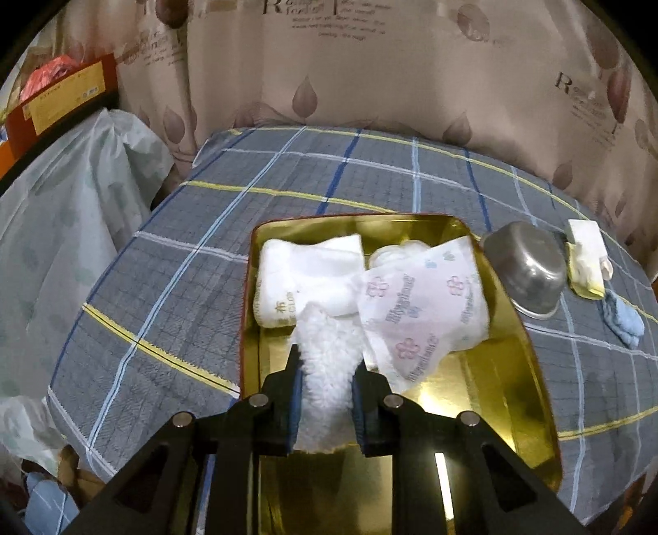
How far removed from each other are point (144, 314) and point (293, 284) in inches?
5.64

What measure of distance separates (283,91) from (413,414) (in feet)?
1.755

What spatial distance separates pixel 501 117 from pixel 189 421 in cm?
55.4

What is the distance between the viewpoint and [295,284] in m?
0.168

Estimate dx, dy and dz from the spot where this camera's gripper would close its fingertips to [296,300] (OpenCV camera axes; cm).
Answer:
(-1.8, -2.4, 3.3)

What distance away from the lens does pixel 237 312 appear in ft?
0.628

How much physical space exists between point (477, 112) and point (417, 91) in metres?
0.115

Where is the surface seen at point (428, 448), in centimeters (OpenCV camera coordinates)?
(2.8, 4.4, 5.4)

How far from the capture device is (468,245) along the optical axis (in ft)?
0.572

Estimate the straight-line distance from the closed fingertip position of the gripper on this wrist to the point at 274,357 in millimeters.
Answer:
54

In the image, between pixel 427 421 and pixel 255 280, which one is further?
pixel 255 280

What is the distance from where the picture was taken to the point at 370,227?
196 millimetres

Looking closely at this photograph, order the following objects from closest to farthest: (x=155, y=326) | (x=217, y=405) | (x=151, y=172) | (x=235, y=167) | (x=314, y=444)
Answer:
(x=314, y=444)
(x=217, y=405)
(x=155, y=326)
(x=235, y=167)
(x=151, y=172)

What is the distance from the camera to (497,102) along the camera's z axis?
0.277 meters

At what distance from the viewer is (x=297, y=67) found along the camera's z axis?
1.099 ft

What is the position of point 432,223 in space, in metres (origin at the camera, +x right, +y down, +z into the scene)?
(0.092, -0.052, 0.198)

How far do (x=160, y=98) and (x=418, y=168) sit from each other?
1.643ft

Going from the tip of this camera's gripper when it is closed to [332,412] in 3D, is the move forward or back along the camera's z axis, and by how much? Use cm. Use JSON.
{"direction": "back", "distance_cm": 4.0}

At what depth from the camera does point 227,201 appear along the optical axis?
0.913ft

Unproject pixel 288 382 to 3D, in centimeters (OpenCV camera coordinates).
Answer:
(-1.4, 3.7, 9.0)

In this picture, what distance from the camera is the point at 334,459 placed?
0.130m

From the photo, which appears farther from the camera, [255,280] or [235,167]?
[235,167]

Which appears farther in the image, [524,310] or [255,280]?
[524,310]

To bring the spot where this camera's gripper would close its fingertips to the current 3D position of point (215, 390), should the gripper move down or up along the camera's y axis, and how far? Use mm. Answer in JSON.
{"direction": "down", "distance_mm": 39}

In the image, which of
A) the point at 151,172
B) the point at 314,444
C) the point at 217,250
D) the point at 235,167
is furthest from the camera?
the point at 151,172

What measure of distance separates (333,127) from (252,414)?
490mm

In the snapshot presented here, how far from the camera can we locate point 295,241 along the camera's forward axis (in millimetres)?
192
